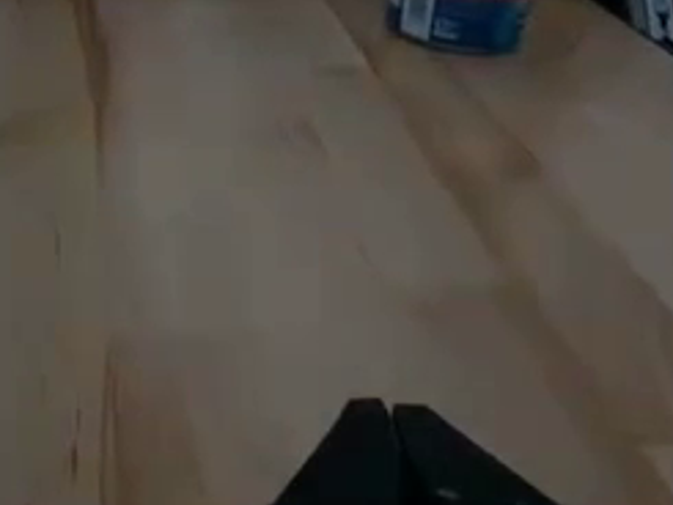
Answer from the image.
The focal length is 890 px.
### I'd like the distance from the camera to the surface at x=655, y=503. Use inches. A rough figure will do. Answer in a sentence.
The distance between the lens and the surface at x=655, y=503 is 9 inches.

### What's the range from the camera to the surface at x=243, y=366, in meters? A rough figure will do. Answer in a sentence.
The z-distance from the camera to the surface at x=243, y=366 is 0.25 meters.

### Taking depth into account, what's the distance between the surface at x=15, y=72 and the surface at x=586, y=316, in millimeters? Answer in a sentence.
The surface at x=586, y=316 lies at a distance from the surface at x=15, y=72 of about 266 millimeters.

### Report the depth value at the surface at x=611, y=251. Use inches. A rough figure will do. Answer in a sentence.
The surface at x=611, y=251 sits 13 inches from the camera.

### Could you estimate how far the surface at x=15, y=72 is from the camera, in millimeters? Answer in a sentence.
The camera is separated from the surface at x=15, y=72 by 394 millimeters.

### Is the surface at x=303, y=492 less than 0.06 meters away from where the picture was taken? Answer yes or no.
no

